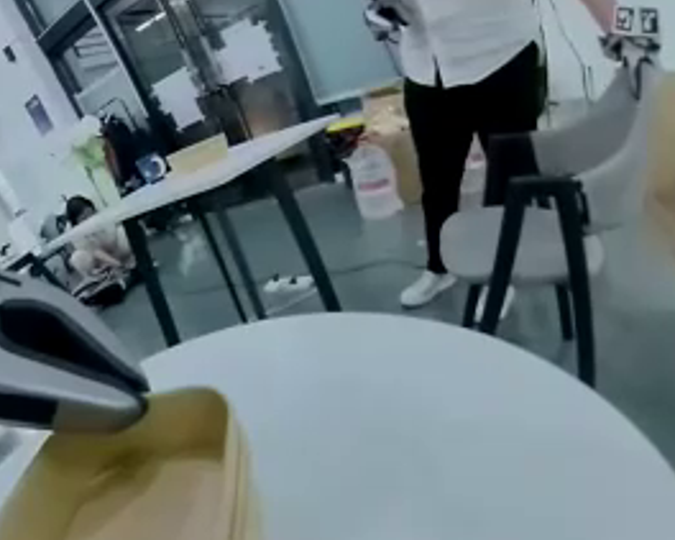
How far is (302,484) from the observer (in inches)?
7.55

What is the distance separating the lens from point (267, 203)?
3891mm

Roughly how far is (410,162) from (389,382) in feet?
8.573

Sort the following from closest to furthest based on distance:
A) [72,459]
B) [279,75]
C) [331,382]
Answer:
[72,459], [331,382], [279,75]

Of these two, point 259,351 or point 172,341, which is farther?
point 172,341

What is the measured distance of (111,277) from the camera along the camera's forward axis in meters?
2.628

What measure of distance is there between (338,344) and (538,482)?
0.170 metres

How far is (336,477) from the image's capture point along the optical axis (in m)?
0.194

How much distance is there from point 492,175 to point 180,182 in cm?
86.9

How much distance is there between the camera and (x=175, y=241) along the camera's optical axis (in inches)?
142.82

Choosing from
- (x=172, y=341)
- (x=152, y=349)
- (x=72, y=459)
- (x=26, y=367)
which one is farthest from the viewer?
(x=152, y=349)

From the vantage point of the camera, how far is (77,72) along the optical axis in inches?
151.99

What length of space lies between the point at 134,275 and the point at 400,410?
3129mm

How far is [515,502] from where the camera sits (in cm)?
16.8

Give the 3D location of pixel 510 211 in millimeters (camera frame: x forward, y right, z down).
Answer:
(765, 315, -117)

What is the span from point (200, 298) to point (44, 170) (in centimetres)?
351.3

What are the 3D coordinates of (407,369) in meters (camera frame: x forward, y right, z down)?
(0.267, 0.049, 0.064)

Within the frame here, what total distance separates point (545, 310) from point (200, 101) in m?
3.561

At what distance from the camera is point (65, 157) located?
155.05 inches

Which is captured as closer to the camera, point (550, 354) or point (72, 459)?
point (72, 459)

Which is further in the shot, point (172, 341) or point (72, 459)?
point (172, 341)

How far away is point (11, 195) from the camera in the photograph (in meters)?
3.936

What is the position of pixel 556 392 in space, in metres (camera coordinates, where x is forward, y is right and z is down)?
(0.227, 0.134, 0.063)
